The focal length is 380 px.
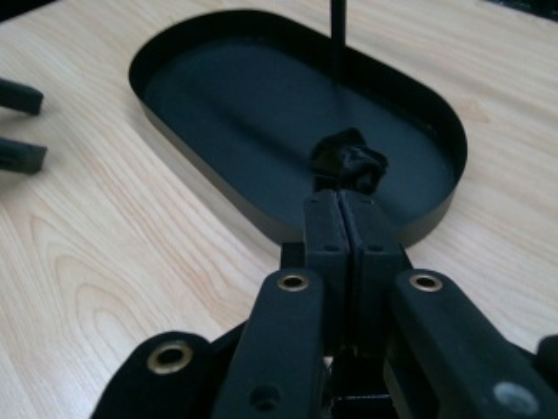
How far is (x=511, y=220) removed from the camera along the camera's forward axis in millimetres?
225

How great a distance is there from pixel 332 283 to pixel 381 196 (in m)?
0.174

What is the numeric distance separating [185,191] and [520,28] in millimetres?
349

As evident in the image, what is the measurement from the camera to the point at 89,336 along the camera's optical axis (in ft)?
0.707

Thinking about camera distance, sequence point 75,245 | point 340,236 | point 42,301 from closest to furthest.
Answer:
point 340,236, point 42,301, point 75,245

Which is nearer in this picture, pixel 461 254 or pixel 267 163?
pixel 461 254

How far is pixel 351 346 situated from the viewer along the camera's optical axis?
0.086 meters

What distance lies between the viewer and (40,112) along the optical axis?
0.351 metres

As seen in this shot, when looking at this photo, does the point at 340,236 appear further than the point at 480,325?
Yes

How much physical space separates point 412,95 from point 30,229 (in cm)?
28.4

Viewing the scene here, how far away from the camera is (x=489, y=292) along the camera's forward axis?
200mm

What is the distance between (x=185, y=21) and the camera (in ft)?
1.182

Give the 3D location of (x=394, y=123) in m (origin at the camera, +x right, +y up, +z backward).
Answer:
(0.089, 0.066, -0.285)

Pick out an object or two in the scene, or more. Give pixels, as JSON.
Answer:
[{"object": "small black strap", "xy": [349, 161]}]

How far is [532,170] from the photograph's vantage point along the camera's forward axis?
0.246 metres

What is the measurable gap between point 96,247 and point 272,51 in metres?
0.237

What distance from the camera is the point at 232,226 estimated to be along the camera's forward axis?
0.249 meters

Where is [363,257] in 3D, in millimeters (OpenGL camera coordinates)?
(18, -10, -81)
